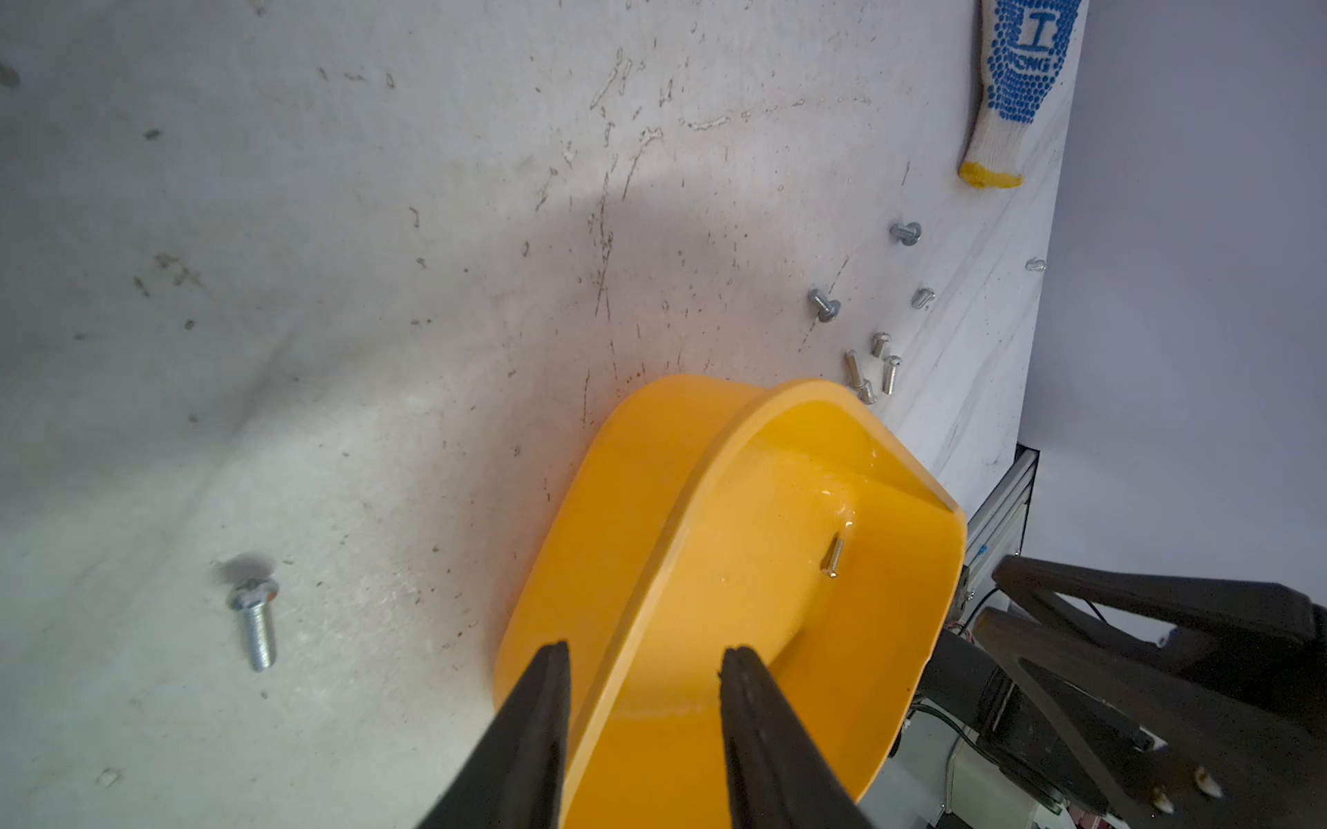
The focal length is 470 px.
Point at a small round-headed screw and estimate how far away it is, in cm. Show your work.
Pixel: (256, 591)
Endpoints: (251, 666), (253, 578)
Size in the image = √((253 − 251)² + (666 − 578)²) = 88 px
Physical size ≈ 2.2 cm
Distance from the camera = focal length × physical size / size in the image = 470 × 2.2 / 88 = 11.8 cm
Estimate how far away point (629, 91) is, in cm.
14.6
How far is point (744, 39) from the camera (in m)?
0.168
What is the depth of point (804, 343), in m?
0.234
